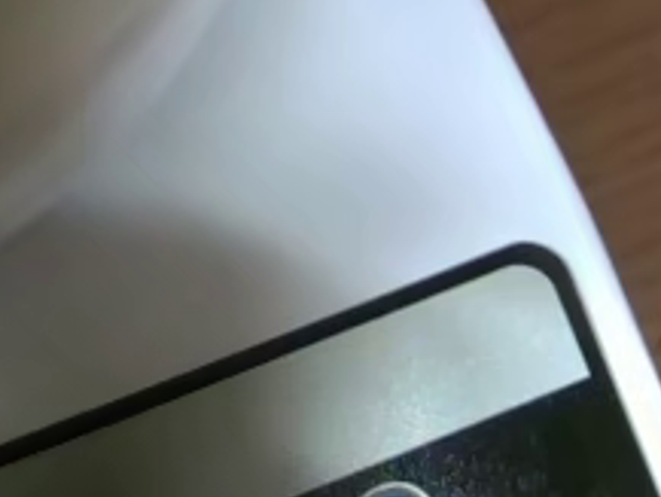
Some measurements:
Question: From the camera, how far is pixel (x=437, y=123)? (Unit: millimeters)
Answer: roughly 109 millimeters

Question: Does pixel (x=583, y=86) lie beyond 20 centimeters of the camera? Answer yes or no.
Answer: no

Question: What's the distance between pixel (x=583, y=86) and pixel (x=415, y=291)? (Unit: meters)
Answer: roughly 0.046 meters

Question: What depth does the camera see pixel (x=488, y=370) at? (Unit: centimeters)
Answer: roughly 10.7 centimeters

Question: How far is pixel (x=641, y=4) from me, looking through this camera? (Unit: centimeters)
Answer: roughly 14.1 centimeters

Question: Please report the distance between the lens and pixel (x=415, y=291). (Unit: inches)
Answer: roughly 4.2 inches

